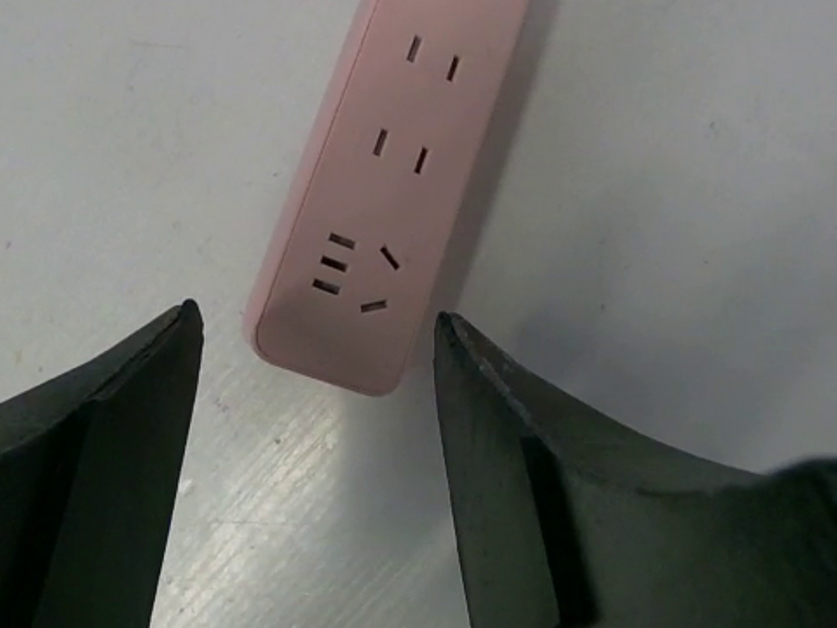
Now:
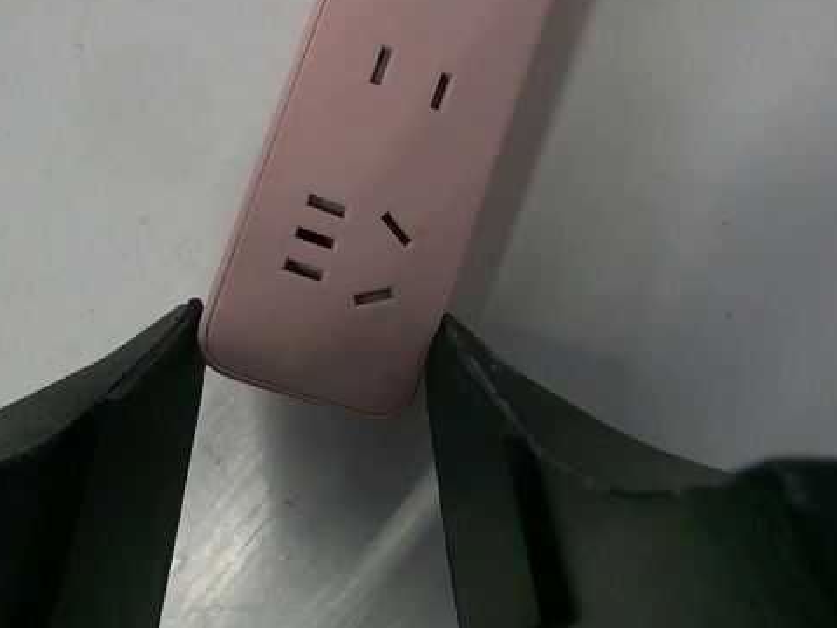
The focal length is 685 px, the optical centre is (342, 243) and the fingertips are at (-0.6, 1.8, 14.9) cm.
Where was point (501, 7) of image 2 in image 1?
[462, 101]
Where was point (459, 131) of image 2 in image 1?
[433, 188]
